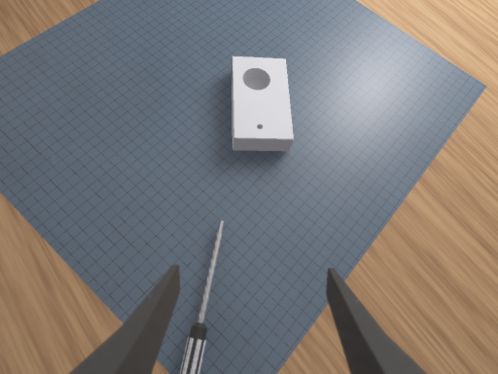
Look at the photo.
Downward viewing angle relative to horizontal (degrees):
66
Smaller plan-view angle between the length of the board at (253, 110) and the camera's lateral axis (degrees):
88
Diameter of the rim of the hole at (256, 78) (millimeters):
25
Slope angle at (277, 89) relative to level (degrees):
0
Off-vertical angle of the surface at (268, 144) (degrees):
0
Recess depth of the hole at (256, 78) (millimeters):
14
